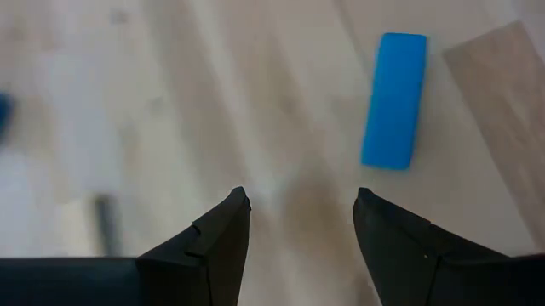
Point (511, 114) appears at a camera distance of 154 millimeters.
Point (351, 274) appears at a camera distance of 159 millimeters.
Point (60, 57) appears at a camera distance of 209 millimeters.
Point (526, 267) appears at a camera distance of 40 millimeters.
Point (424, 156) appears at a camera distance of 160 millimeters.
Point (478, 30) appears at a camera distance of 162 millimeters.
